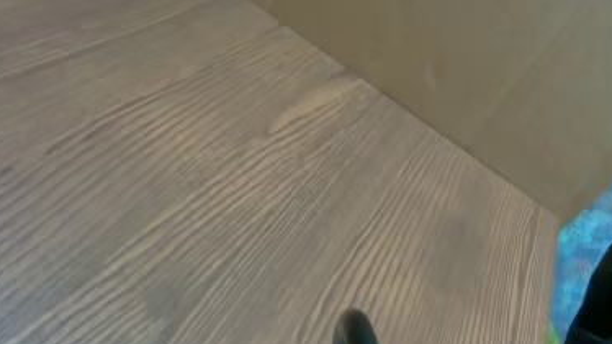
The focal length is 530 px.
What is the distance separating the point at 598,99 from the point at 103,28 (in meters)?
0.648

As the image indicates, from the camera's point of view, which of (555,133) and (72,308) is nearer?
(72,308)

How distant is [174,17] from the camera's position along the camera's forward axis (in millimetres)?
764

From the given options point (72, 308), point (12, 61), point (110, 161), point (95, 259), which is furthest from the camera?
point (12, 61)

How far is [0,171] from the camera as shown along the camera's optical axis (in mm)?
488

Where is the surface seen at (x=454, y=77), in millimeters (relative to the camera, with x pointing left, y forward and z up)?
(-224, 790, 142)

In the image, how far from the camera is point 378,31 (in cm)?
81.4

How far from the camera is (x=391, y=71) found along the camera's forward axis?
2.731 feet

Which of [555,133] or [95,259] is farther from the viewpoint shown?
[555,133]

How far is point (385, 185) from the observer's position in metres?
0.688

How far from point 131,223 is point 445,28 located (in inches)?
20.08

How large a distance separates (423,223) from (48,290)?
41.7 centimetres

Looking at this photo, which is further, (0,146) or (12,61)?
(12,61)

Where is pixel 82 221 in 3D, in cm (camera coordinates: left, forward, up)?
(18.7, 48.2, -4.4)

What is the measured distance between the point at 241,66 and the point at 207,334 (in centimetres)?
40.8

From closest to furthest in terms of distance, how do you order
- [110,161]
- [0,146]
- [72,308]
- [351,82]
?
[72,308] < [0,146] < [110,161] < [351,82]

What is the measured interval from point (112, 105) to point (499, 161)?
554mm

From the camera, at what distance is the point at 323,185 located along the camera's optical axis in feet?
2.095

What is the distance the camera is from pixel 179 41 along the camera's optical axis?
0.729m

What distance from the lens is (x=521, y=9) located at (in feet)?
2.308

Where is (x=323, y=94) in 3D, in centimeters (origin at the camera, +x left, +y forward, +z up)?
(-2.8, 78.1, 11.1)

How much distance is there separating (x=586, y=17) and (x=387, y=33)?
0.923 feet

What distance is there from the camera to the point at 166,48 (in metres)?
0.708
